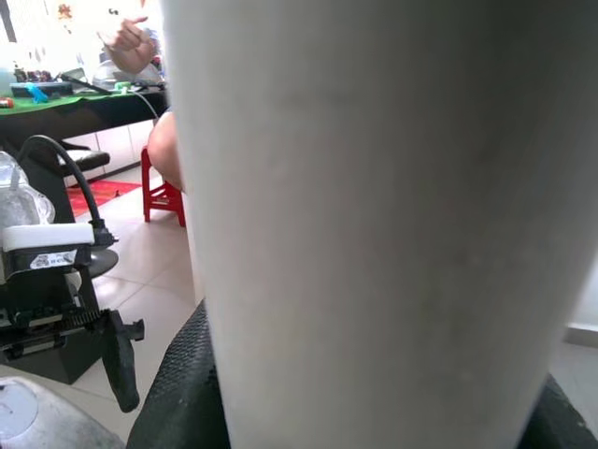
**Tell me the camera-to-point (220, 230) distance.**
Around 63 millimeters.

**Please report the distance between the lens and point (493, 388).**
About 64 millimeters.

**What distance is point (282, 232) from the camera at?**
It's roughly 57 millimeters from the lens.

